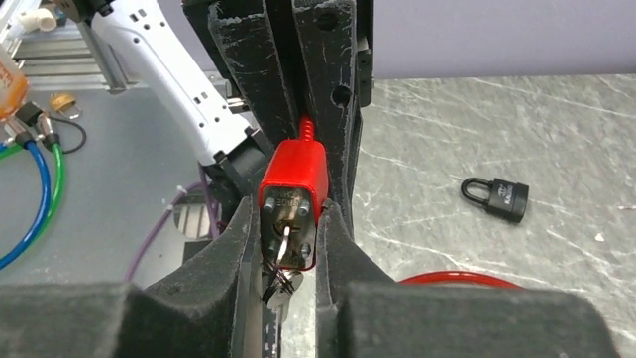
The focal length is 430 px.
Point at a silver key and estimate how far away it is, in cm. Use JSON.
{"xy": [282, 287], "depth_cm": 13.2}
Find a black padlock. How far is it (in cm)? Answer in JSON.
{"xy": [497, 199], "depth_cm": 59.5}
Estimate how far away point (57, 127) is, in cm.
71.5
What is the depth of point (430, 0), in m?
0.688
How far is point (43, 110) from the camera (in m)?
0.742
